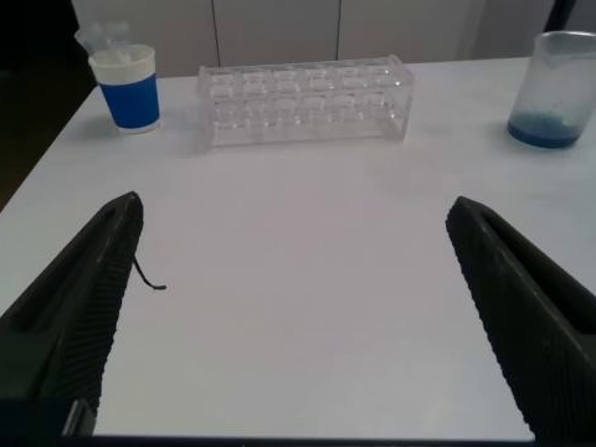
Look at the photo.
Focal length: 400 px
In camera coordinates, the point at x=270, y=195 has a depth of 40 centimetres.
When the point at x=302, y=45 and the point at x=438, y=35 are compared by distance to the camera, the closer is the point at x=438, y=35.
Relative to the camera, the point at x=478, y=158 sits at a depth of 45 centimetres.
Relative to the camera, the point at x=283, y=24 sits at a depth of 127 centimetres.
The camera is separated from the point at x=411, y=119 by 52 centimetres.
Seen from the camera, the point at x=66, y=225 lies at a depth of 36 centimetres.
